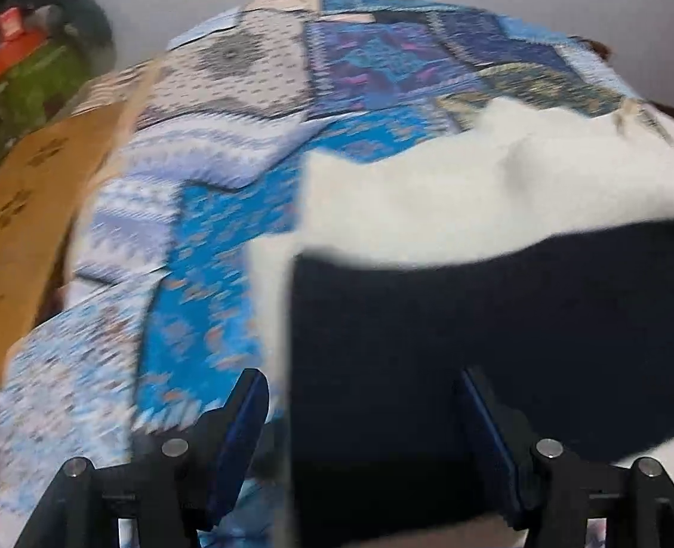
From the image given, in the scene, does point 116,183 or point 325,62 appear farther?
point 325,62

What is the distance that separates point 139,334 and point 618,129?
377mm

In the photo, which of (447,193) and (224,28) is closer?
(447,193)

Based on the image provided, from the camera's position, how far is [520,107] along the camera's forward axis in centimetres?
21.7

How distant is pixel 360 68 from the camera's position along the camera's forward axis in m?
0.401

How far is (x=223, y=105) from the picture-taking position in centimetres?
39.6

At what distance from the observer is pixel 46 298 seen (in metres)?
0.295

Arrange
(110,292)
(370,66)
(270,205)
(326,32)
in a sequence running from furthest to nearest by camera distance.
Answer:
(326,32) → (370,66) → (270,205) → (110,292)

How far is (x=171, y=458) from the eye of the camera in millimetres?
68

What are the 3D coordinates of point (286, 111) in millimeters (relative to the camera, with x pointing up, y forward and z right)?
(193, 405, -62)

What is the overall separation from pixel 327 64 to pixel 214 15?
40.57 inches

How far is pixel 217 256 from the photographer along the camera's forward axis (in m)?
0.287

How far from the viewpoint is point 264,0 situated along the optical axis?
1.660 ft

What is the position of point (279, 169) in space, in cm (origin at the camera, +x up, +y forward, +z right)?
(9.5, 32.3, -5.3)

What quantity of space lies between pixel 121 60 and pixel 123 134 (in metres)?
1.168

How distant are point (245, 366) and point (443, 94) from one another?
12.24 inches

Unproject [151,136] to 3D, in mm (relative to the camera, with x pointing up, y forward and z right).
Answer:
(154, 352, -209)

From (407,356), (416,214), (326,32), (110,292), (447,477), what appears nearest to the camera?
(447,477)

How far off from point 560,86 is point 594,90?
0.141 feet

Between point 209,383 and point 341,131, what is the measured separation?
0.728 feet

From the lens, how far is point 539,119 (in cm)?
20.9

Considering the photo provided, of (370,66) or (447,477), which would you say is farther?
(370,66)

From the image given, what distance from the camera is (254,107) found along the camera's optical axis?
1.346ft
